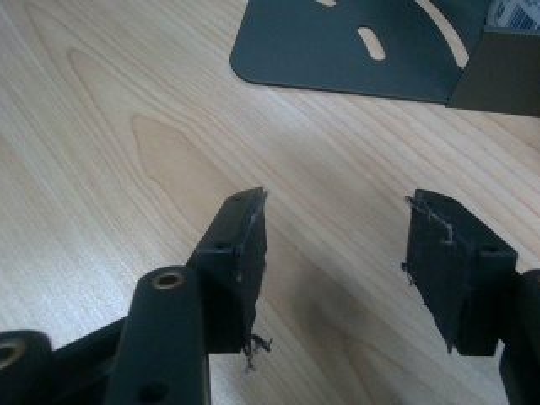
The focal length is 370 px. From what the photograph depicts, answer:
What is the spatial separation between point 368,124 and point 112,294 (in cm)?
12.0

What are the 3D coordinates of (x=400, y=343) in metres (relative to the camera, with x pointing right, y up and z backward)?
(0.043, -0.046, -0.116)

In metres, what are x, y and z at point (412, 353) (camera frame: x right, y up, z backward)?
(0.046, -0.049, -0.114)

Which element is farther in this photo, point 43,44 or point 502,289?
point 43,44

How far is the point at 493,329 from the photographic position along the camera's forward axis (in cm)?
6.9

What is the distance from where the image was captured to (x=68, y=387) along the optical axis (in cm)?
6.5

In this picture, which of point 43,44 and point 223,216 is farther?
point 43,44

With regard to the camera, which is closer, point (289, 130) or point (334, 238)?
point (334, 238)

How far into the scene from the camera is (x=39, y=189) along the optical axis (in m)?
0.15

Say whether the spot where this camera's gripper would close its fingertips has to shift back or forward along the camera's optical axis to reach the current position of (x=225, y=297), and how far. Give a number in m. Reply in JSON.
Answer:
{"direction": "back", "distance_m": 0.034}

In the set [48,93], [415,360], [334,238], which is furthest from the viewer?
[48,93]

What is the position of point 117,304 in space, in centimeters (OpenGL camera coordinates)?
(-5.2, -3.5, -13.1)

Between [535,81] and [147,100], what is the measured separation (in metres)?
0.16

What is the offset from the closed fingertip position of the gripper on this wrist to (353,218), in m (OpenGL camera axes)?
(0.013, 0.000, -0.026)

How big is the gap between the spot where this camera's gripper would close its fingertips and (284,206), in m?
0.03

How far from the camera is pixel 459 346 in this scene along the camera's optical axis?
0.237ft

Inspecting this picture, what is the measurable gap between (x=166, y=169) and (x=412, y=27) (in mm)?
139

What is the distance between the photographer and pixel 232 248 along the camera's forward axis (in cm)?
7.5

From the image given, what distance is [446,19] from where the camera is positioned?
7.12 inches

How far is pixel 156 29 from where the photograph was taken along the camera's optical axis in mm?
193

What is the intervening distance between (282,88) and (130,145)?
0.07 metres

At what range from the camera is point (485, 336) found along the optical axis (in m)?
0.07

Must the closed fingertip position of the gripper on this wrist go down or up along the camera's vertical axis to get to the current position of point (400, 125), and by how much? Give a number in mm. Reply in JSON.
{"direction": "up", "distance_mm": 40}

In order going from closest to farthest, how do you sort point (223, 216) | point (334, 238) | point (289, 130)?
point (223, 216) < point (334, 238) < point (289, 130)

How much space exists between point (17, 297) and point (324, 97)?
0.465 ft

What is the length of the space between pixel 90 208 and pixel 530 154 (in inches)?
7.05

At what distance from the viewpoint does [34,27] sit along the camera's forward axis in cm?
20.0
